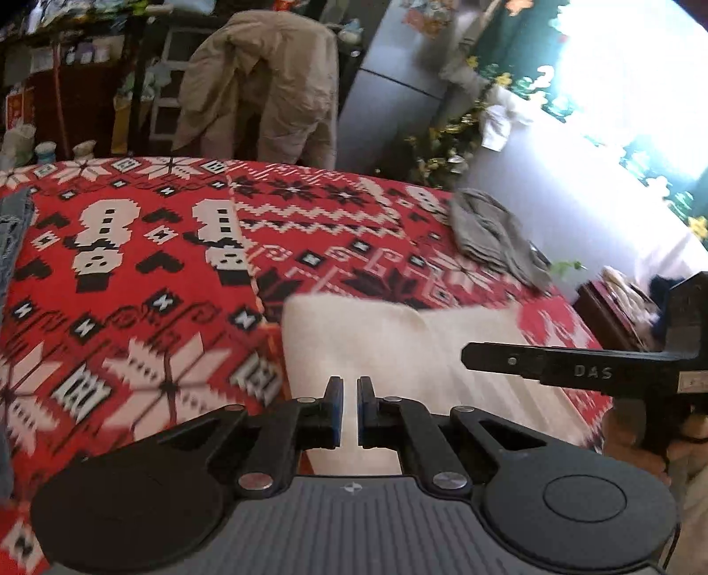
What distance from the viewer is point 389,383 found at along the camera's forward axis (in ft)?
0.719

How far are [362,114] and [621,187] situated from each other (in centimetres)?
117.9

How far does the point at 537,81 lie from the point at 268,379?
4.391 ft

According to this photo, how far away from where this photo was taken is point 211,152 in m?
0.960

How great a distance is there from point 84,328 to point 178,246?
12.3cm

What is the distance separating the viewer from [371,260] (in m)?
0.369

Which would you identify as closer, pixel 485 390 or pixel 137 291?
pixel 137 291

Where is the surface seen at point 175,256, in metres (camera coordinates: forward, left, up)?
(0.263, 0.160, 0.047)

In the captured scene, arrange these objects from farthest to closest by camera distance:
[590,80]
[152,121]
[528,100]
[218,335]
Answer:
1. [152,121]
2. [528,100]
3. [590,80]
4. [218,335]

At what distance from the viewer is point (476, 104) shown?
1.235 meters

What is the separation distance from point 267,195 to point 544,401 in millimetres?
399

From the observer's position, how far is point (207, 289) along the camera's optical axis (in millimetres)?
254

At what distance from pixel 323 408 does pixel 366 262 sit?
271 mm

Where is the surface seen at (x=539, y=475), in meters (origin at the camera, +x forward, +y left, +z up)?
(0.057, -0.041, -0.037)

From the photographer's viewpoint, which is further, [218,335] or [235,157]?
[235,157]

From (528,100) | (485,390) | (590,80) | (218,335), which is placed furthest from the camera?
(528,100)

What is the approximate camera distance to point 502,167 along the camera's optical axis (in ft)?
4.108

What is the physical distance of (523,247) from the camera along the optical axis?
532 mm

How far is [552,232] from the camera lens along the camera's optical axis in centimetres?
109.0

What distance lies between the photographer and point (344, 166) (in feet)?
5.203

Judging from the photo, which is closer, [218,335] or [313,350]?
[313,350]

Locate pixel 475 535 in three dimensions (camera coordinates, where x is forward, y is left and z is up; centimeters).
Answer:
(4.5, -2.1, -4.0)

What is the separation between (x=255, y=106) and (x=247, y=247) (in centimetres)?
86.9
